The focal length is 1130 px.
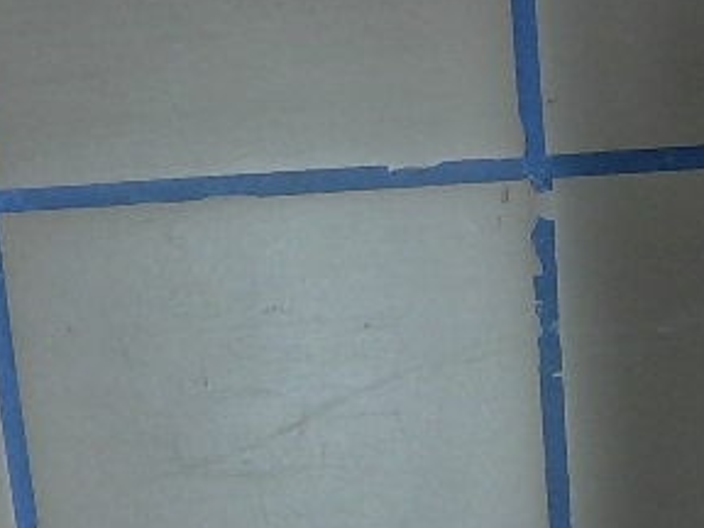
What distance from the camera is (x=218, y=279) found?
49.8cm

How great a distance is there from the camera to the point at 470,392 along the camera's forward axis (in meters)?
0.492

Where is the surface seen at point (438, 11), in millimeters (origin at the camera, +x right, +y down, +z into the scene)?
(35, -103, 459)

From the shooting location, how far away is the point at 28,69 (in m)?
0.490

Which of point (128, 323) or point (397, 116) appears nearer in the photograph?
point (397, 116)

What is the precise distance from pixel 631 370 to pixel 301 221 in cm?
15.5

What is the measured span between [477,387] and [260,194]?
12.5 centimetres

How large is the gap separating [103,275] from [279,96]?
11.0 cm

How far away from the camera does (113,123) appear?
489 mm

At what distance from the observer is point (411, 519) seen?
509 millimetres

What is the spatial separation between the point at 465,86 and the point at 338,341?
0.403ft

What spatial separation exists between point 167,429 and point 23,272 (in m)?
0.092

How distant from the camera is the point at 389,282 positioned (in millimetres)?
487

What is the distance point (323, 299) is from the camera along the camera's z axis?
49.3cm

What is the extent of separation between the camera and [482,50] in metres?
0.460

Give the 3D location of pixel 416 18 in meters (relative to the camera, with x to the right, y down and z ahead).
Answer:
(0.026, -0.101, 0.461)

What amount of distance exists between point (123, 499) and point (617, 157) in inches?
10.48

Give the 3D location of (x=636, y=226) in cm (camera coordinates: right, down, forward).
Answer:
(11.9, -1.6, 46.6)

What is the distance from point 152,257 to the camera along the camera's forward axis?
1.639ft

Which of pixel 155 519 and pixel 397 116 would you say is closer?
pixel 397 116
